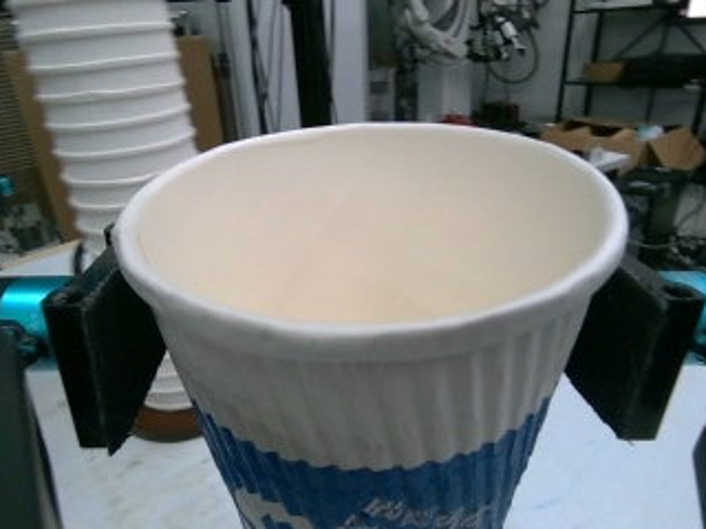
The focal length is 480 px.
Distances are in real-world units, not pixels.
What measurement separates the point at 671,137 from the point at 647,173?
772mm

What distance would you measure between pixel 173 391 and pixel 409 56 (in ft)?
10.36

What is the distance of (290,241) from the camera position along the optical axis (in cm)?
10.1

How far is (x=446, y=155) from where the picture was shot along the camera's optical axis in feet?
0.33

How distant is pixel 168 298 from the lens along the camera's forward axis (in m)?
0.05

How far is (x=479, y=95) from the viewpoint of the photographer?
3.58 metres

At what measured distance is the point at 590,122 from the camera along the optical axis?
2.69 meters

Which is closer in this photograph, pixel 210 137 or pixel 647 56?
pixel 210 137

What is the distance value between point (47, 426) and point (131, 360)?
1.022 feet

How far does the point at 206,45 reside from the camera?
1875 mm

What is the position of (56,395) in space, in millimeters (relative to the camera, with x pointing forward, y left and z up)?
(346, 226, -100)

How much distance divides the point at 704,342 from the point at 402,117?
3.31 m

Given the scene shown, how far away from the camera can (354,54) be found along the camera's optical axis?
2.26 metres

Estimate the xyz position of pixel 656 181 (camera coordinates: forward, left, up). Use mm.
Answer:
(1628, -974, 267)

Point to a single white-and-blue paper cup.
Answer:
(373, 320)

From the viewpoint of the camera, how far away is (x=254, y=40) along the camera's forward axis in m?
1.33

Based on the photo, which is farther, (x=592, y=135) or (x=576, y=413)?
(x=592, y=135)

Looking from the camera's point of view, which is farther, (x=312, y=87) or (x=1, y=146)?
(x=1, y=146)
